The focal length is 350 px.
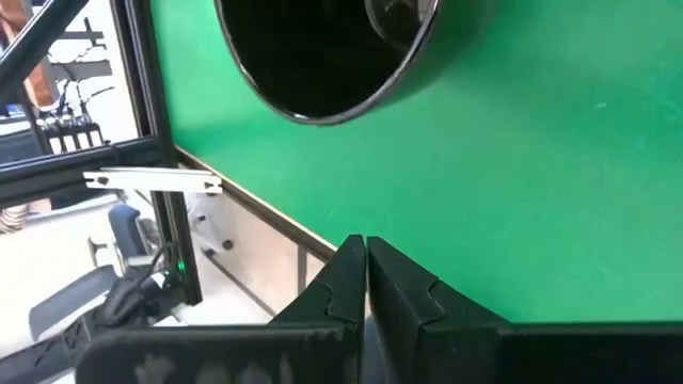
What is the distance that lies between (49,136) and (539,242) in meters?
1.553

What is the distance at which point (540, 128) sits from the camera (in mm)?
156

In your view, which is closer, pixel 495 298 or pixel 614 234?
pixel 614 234

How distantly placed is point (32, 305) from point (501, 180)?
2720mm

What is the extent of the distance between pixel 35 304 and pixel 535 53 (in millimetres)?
2739

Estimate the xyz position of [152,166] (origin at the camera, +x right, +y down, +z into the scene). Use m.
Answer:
(-0.234, -0.032, 0.428)

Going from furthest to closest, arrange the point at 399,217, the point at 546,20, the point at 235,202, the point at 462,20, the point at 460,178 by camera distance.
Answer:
the point at 235,202
the point at 399,217
the point at 460,178
the point at 462,20
the point at 546,20

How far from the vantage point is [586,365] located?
0.121 ft

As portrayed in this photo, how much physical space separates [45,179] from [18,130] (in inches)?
44.99

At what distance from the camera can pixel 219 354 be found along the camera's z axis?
0.036 m

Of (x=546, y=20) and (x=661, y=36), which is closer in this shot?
(x=661, y=36)

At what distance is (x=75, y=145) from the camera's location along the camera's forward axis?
4.128 feet

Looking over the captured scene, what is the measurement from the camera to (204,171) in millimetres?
403

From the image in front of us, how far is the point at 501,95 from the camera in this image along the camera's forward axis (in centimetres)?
16.3

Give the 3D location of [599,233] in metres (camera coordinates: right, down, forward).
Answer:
(0.116, 0.018, 0.154)

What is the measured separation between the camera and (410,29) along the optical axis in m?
0.177

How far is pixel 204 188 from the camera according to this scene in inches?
15.55
